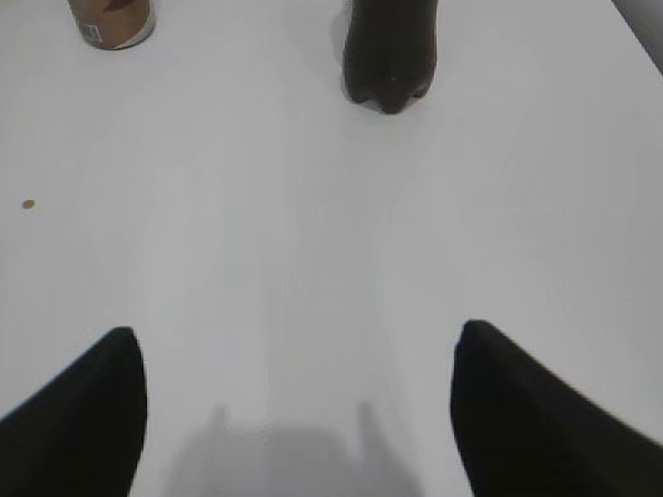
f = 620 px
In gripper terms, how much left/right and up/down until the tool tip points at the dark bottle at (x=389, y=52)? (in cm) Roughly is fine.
6 cm to the right; 3 cm up
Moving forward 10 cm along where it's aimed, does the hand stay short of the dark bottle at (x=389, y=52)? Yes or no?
yes
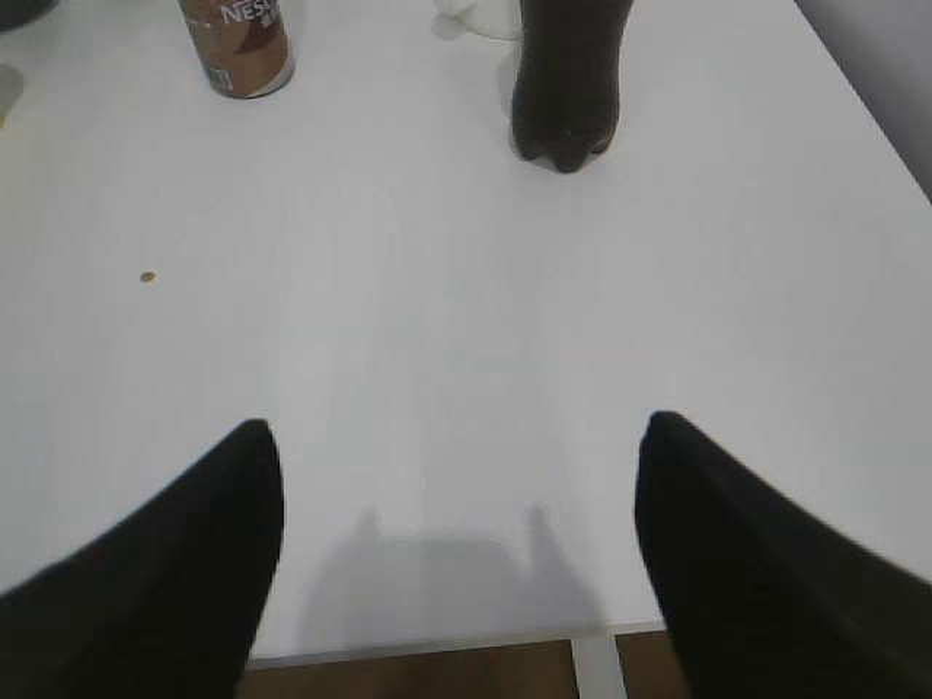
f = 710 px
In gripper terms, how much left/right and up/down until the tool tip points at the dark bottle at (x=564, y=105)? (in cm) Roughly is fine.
6 cm to the right; 2 cm up
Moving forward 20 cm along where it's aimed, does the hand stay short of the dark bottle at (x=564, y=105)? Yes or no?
yes
